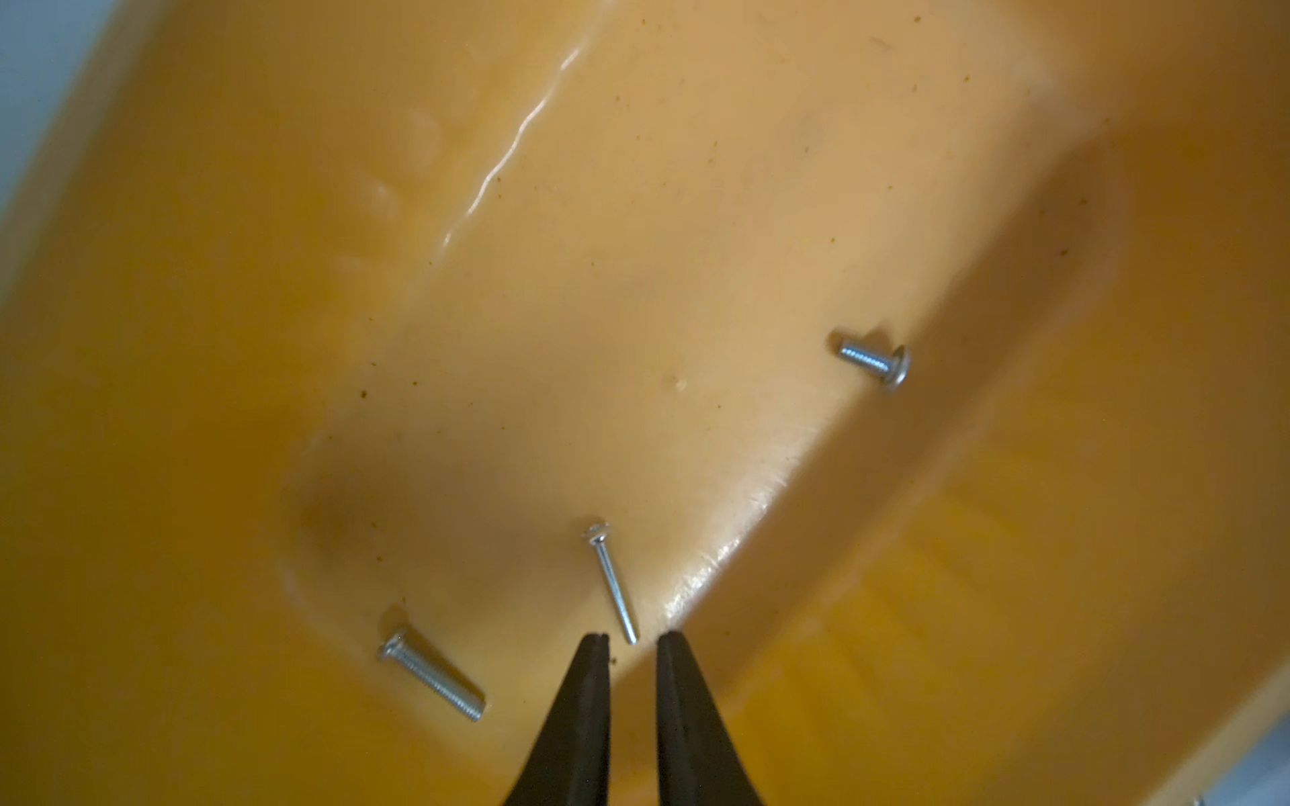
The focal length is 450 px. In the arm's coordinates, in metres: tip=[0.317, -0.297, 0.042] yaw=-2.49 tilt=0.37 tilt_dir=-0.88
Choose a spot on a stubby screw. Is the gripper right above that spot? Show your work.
Stubby screw: pixel (875, 360)
Going straight down, the gripper lands at: (641, 579)
Offset right in the image ≈ 0.061 m
Offset up in the image ≈ 0.057 m
Image right, in the arm's axes = (cos(yaw), sin(yaw)) = (cos(-2.49), sin(-2.49)) = (-0.795, -0.606)
Image up, in the arm's axes = (-sin(yaw), cos(yaw)) = (0.606, -0.795)
Move = offset right * image right + offset up * image up = 0.061 * (-0.795, -0.606) + 0.057 * (0.606, -0.795) = (-0.014, -0.082) m
New position = tip + move = (0.317, -0.297) + (-0.014, -0.082) = (0.303, -0.379) m
Length of the move = sqrt((-0.014)^2 + (-0.082)^2) = 0.083 m
Lined up (within 0.02 m)? 0.083 >= 0.02, so no
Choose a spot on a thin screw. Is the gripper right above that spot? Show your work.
Thin screw: pixel (610, 583)
Going straight down, the gripper lands at: (641, 579)
Offset right in the image ≈ -0.009 m
Offset up in the image ≈ 0.000 m
Image right, in the arm's axes = (cos(yaw), sin(yaw)) = (cos(-2.49), sin(-2.49)) = (-0.795, -0.606)
Image up, in the arm's axes = (-sin(yaw), cos(yaw)) = (0.606, -0.795)
Move = offset right * image right + offset up * image up = -0.009 * (-0.795, -0.606) + 0.000 * (0.606, -0.795) = (0.007, 0.005) m
New position = tip + move = (0.317, -0.297) + (0.007, 0.005) = (0.324, -0.292) m
Length of the move = sqrt(0.007^2 + 0.005^2) = 0.009 m
Lined up (within 0.02 m)? 0.009 < 0.02, so yes
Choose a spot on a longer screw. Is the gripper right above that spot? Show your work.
Longer screw: pixel (432, 674)
Going straight down, the gripper lands at: (641, 579)
Offset right in the image ≈ -0.058 m
Offset up in the image ≈ -0.024 m
Image right, in the arm's axes = (cos(yaw), sin(yaw)) = (cos(-2.49), sin(-2.49)) = (-0.795, -0.606)
Image up, in the arm's axes = (-sin(yaw), cos(yaw)) = (0.606, -0.795)
Move = offset right * image right + offset up * image up = -0.058 * (-0.795, -0.606) + (-0.024) * (0.606, -0.795) = (0.032, 0.054) m
New position = tip + move = (0.317, -0.297) + (0.032, 0.054) = (0.349, -0.243) m
Length of the move = sqrt(0.032^2 + 0.054^2) = 0.063 m
Lined up (within 0.02 m)? 0.063 >= 0.02, so no
